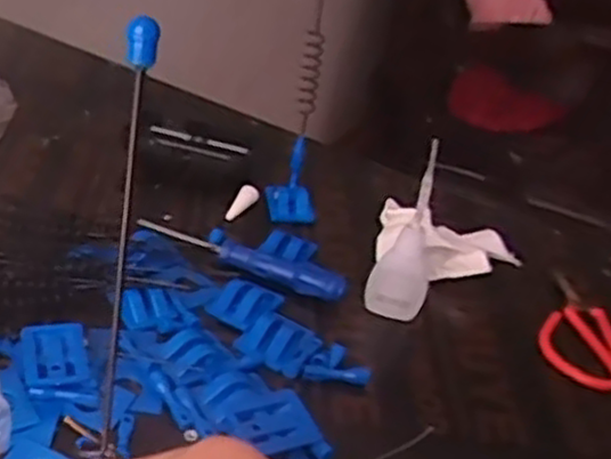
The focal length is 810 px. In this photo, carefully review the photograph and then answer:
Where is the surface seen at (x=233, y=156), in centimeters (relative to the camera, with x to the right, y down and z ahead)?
(-6.0, -5.7, 64.9)

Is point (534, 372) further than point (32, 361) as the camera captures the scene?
Yes

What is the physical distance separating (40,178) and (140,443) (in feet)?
0.907

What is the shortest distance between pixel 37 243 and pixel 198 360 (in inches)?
5.90

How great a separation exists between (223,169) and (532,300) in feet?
0.793

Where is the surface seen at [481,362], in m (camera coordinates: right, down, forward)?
(0.103, 0.082, 0.513)

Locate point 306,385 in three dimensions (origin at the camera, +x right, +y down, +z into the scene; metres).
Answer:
(-0.001, 0.090, 0.468)

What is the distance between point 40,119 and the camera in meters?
0.681

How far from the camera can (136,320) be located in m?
0.479

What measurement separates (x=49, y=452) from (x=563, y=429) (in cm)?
28.6

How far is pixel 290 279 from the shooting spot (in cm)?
53.5

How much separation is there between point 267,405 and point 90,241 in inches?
6.85

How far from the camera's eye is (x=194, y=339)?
460mm

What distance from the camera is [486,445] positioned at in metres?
0.456

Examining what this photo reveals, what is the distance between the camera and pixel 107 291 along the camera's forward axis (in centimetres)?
47.8

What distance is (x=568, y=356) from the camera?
1.757 feet

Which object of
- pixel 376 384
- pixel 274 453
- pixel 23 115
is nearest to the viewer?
pixel 274 453

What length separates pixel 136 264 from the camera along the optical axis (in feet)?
1.662

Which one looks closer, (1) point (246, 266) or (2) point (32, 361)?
(2) point (32, 361)

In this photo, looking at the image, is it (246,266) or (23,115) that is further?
(23,115)

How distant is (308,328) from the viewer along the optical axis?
523 mm

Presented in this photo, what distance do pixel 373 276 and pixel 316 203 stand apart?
0.123m

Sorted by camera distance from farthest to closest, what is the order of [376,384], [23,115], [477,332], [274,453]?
[23,115], [477,332], [376,384], [274,453]
